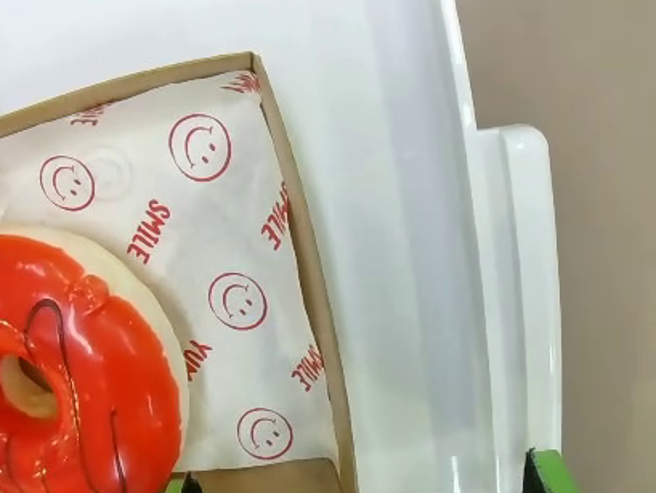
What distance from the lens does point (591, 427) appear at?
0.171 m

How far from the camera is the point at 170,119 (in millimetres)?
148

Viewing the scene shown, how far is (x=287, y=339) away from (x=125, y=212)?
5.8 cm

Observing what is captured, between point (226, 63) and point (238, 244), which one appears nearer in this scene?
point (226, 63)

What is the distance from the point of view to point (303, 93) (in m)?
0.146

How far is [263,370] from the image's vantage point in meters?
0.165

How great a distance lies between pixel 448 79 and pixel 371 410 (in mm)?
94

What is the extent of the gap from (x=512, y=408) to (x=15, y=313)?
13.3 centimetres

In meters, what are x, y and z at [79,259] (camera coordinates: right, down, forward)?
(-0.063, 0.002, 0.140)

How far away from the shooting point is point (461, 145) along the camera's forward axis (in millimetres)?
136

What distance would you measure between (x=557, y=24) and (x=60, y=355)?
0.156 metres

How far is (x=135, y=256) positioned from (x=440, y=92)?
94mm

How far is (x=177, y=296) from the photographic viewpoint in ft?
0.531

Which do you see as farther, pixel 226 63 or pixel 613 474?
pixel 613 474

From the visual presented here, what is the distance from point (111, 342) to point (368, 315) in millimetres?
68

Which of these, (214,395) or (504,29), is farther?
(214,395)

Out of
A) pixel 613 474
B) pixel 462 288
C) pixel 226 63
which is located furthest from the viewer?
pixel 613 474

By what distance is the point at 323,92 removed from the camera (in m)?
0.146

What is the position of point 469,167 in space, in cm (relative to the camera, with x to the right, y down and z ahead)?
(3.3, -1.9, 13.2)

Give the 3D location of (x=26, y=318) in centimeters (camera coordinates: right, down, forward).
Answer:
(-7.7, 1.7, 13.4)

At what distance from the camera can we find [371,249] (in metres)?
0.153

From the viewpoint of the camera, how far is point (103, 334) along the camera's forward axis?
0.444ft

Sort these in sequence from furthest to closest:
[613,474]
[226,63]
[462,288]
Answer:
[613,474], [462,288], [226,63]
